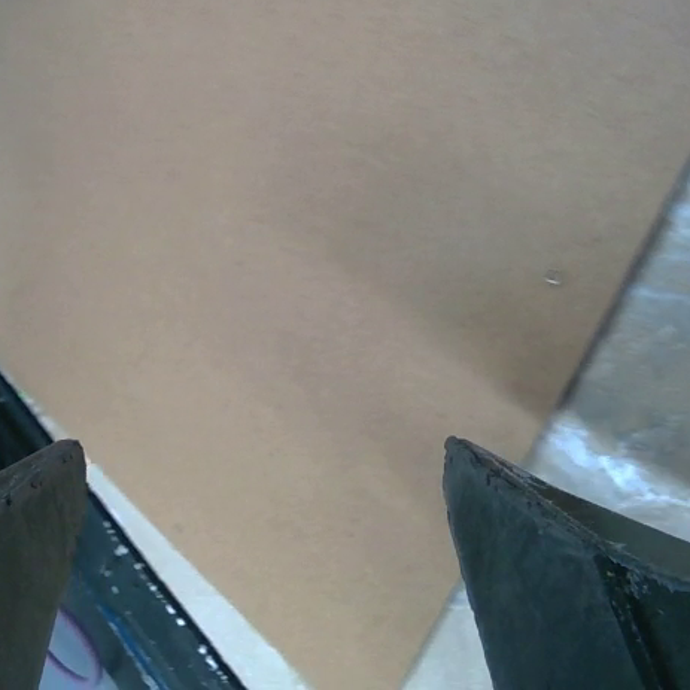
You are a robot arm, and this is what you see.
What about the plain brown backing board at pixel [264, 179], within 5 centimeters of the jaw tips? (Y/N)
N
